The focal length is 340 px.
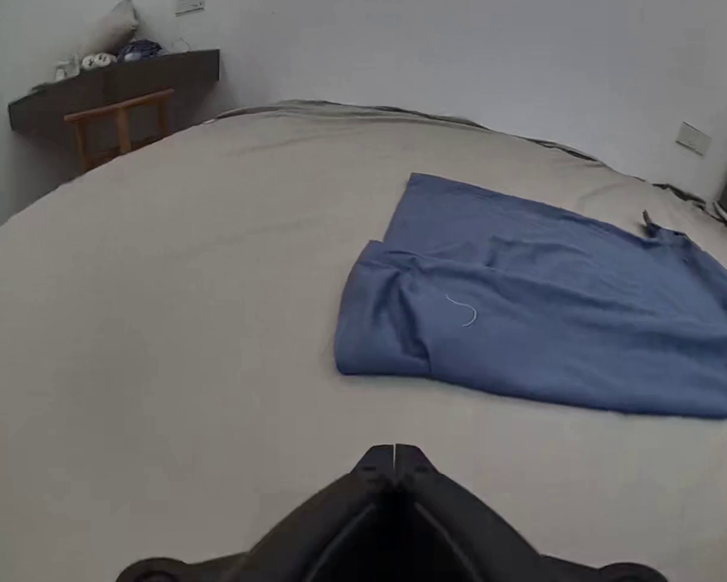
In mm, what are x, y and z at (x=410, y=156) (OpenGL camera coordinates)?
(94, 280, -679)

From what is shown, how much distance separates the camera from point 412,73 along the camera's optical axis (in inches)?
43.64

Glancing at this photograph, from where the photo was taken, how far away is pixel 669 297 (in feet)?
1.130

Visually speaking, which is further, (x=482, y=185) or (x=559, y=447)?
(x=482, y=185)

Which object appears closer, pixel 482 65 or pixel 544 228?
pixel 544 228

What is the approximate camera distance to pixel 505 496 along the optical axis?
0.542 feet

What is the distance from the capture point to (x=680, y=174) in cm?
96.2

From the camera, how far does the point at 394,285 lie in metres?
0.301

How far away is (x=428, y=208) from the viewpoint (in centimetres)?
46.1

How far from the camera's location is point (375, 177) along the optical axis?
1.825ft

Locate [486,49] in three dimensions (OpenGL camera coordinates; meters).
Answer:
(0.415, 0.868, -0.981)

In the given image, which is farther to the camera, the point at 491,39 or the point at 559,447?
the point at 491,39

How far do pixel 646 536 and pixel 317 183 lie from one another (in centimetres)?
56.5

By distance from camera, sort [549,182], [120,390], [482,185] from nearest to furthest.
[120,390] < [482,185] < [549,182]

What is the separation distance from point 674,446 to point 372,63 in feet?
4.526

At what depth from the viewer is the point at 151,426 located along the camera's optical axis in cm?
18.9

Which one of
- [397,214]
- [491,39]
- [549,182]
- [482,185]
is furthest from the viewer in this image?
[491,39]

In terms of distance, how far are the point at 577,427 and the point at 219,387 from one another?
10.01 inches

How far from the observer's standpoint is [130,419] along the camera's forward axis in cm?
19.0

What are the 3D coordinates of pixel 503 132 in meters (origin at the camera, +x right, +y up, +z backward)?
(0.513, 0.601, -1.139)

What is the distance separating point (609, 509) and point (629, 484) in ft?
0.092

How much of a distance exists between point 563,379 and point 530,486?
9.9cm

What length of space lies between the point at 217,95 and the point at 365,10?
0.744 m
